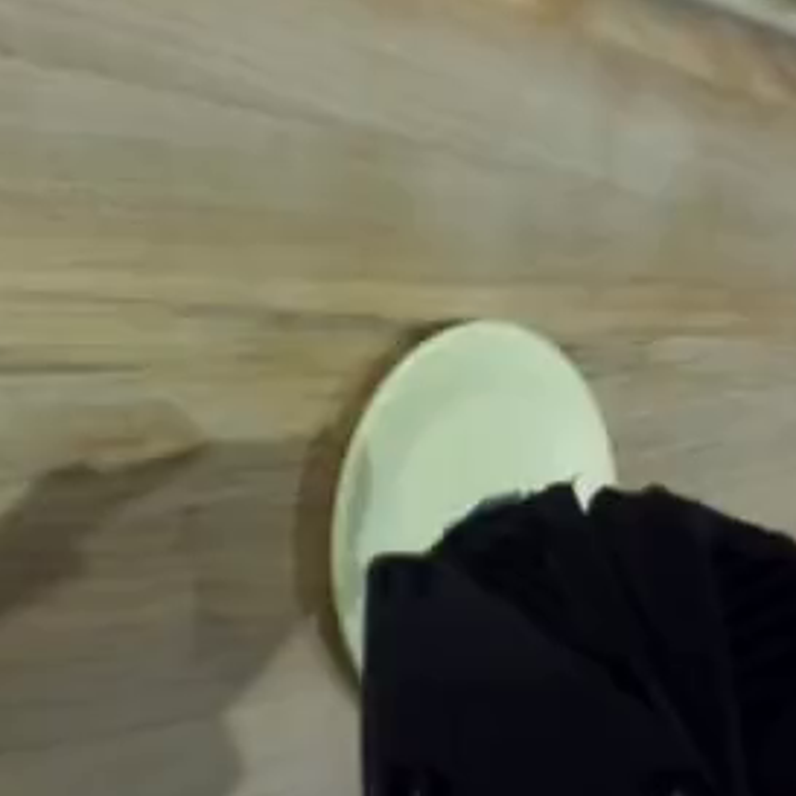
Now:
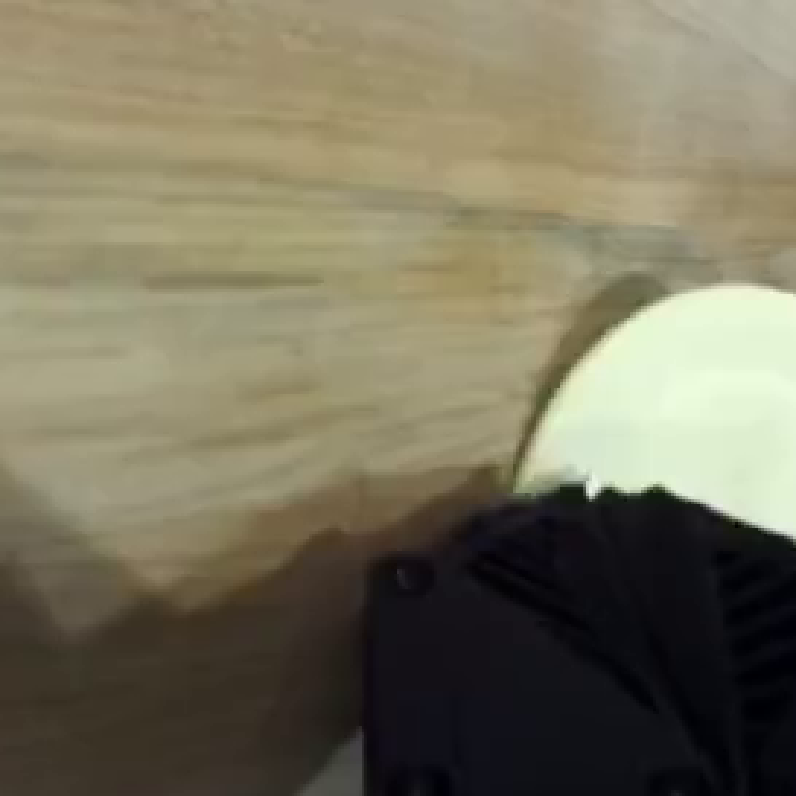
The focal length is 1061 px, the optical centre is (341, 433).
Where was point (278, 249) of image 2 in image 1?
[104, 347]
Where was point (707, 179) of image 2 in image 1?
[555, 283]
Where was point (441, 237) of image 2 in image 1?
[257, 336]
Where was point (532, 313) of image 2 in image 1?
[352, 391]
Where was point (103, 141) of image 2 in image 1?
out of view
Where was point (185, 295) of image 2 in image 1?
[25, 379]
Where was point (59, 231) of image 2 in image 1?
out of view
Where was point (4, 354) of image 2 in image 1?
out of view
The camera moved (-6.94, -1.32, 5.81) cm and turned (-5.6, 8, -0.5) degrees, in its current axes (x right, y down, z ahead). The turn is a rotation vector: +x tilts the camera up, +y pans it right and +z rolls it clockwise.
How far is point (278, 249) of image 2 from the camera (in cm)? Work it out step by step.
In image 1: (104, 347)
Lens distortion: small
With the camera's turn undone = (104, 347) rotated by (5.6, -8, 0.5) degrees = (-61, 232)
Parallax in x = -61 − 278 = -339 px
Pixels from centre = -61 − 341 = -402 px
Depth = (focal length × move right − pixels from centre × move ahead) / parallax = (1061 × (-6.94) − (-402) × 5.81) / (-339) = (-7363.34 − (-2335.62)) / (-339) = -5027.72 / (-339) = 14.8 cm
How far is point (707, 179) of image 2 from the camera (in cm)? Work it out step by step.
In image 1: (555, 283)
Lens distortion: small
With the camera's turn undone = (555, 283) rotated by (5.6, -8, 0.5) degrees = (408, 180)
Parallax in x = 408 − 707 = -299 px
Pixels from centre = 408 − 341 = 67 px
Depth = (focal length × move right − pixels from centre × move ahead) / parallax = (1061 × (-6.94) − 67 × 5.81) / (-299) = (-7363.34 − 389.27) / (-299) = -7752.61 / (-299) = 25.9 cm
